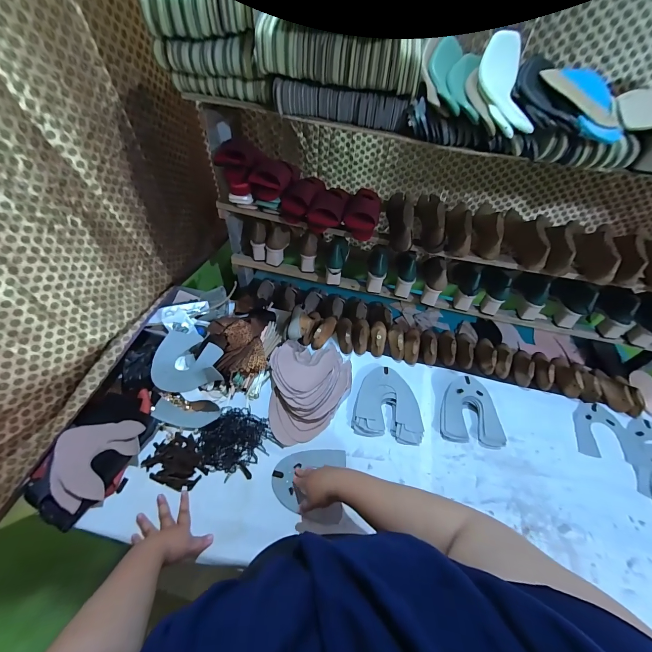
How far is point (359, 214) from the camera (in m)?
0.818
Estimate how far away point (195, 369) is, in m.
0.792
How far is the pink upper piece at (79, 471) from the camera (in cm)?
66.0
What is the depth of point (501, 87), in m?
0.564
